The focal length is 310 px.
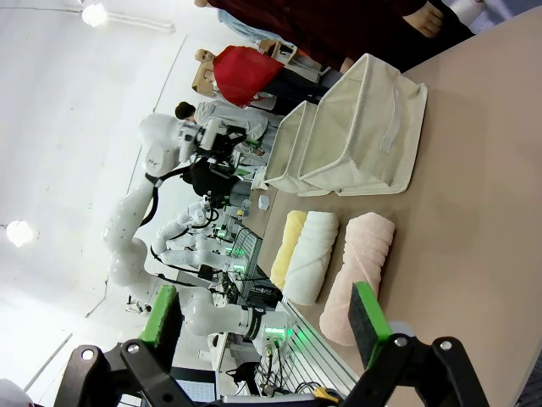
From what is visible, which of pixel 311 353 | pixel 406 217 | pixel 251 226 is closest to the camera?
pixel 406 217

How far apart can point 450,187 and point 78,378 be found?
1.512 ft

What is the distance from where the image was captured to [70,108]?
4.19m

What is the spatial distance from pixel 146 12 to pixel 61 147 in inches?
104.66

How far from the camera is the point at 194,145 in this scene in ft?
2.62

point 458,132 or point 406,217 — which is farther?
point 406,217

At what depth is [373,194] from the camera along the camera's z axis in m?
0.59

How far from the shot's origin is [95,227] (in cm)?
451.6

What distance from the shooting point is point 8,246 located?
3951 mm

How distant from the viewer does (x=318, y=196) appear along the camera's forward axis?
88.5 cm

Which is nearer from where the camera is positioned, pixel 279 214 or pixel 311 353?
pixel 311 353

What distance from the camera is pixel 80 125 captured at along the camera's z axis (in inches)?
169.29

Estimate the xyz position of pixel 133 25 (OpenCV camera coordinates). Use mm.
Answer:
(-2428, -3230, 4299)

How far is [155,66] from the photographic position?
4.59 m

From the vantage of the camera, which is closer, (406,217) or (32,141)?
(406,217)

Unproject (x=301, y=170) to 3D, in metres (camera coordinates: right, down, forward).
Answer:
(0.073, -0.094, 0.730)

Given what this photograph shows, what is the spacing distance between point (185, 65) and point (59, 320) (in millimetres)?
4536

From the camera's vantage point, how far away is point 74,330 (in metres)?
3.33

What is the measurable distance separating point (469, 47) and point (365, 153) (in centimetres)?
27.8

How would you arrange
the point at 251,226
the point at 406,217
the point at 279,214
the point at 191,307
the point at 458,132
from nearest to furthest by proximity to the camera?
the point at 458,132 → the point at 406,217 → the point at 191,307 → the point at 279,214 → the point at 251,226

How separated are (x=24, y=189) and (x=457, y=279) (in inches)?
229.21

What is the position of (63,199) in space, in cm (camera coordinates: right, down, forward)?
(-350.3, -16.1, 430.5)

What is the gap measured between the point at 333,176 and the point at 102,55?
5383 millimetres
